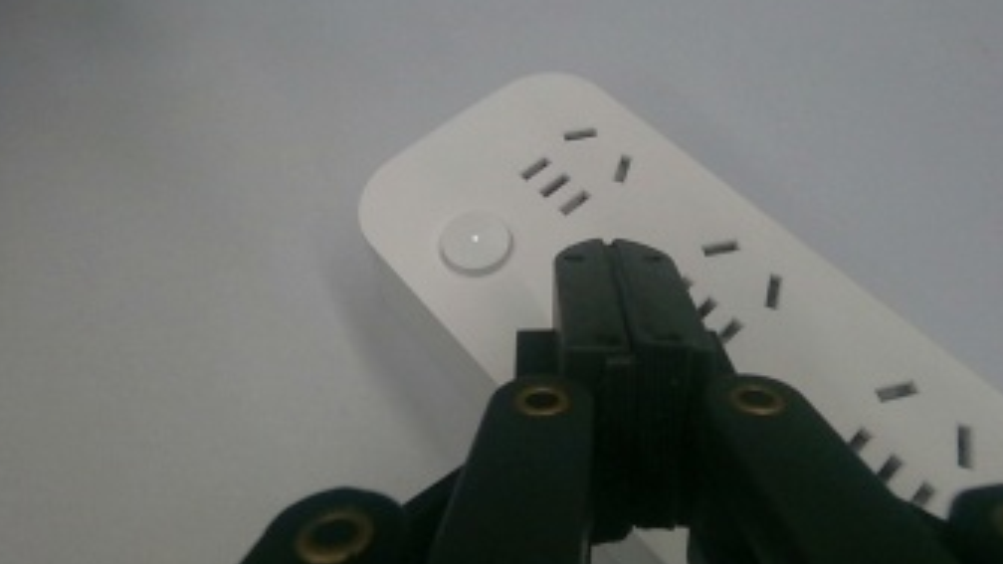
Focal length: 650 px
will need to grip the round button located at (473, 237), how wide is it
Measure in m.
0.015 m
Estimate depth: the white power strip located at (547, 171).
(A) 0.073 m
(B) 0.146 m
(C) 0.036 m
B
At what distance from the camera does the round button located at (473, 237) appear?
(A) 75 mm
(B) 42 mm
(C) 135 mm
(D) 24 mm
C
